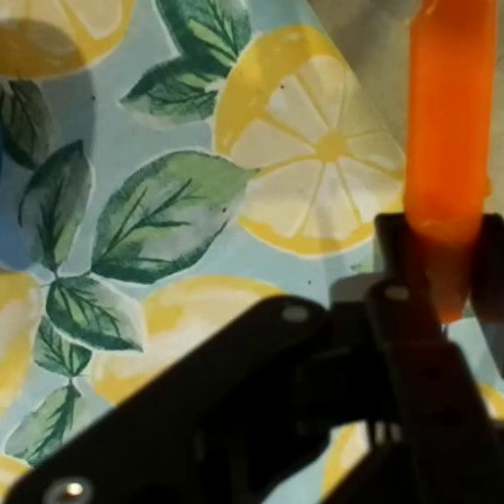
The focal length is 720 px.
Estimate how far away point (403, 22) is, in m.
0.977
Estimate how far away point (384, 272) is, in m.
0.143
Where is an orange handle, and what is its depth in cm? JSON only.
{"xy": [455, 22], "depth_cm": 14.5}
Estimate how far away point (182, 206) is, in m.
0.246
